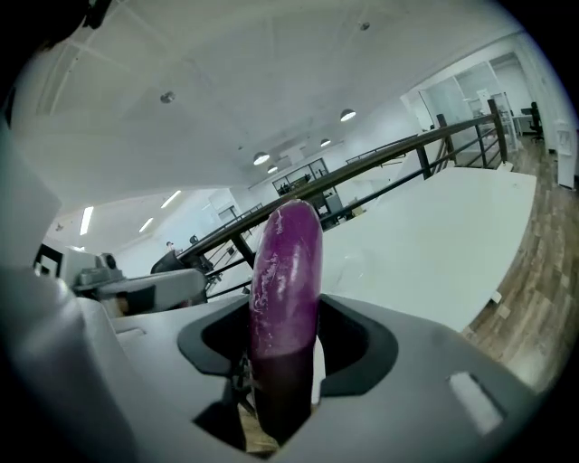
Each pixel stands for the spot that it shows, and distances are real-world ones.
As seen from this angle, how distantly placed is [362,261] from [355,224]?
0.27 meters

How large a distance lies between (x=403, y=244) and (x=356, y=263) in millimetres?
154

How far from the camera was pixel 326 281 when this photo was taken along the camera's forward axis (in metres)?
0.39

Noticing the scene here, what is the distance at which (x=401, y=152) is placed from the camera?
0.65 meters

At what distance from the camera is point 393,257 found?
324 millimetres

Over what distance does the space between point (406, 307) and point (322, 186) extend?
64.1 centimetres

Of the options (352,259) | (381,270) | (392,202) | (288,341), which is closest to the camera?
(288,341)

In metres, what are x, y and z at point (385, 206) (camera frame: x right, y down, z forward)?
(0.473, -0.115, 0.589)

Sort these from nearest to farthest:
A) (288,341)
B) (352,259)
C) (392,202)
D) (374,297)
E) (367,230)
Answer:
1. (288,341)
2. (374,297)
3. (352,259)
4. (367,230)
5. (392,202)

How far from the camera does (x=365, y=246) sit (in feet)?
1.43

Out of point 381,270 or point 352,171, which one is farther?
point 352,171

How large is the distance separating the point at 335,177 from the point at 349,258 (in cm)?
46.2

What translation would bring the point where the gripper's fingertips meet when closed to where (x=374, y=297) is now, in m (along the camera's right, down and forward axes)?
(0.196, 0.097, 0.154)

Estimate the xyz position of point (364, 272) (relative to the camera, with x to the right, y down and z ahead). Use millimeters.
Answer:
(204, 117, 339)

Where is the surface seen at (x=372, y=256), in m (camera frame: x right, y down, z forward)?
(0.251, 0.080, 0.376)

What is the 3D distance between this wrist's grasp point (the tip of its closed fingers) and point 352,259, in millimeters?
371

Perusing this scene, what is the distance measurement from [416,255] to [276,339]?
402mm

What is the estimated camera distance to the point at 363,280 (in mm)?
317

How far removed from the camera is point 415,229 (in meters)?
0.36

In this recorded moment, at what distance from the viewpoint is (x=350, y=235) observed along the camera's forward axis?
54.6 cm

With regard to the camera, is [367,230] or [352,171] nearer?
[367,230]

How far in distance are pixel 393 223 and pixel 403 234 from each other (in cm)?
8.8

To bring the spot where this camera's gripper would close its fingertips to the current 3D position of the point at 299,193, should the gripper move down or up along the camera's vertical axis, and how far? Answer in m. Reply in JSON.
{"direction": "up", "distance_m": 0.252}

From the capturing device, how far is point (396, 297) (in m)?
0.23

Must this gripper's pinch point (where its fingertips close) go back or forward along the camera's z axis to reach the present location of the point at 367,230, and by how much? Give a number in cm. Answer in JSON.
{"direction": "forward", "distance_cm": 40.4}

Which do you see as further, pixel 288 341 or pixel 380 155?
pixel 380 155

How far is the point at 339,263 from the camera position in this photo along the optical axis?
1.408ft
